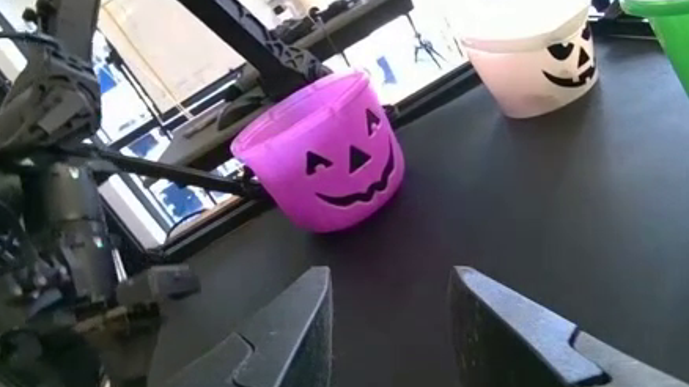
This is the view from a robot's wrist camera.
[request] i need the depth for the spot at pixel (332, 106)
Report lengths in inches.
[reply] 20
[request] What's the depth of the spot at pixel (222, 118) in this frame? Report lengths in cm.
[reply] 127
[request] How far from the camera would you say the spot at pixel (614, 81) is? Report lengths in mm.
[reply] 532
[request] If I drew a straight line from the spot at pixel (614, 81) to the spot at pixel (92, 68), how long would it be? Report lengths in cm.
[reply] 51
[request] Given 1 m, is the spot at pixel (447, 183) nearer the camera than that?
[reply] Yes
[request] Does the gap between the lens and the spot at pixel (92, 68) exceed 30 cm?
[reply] Yes
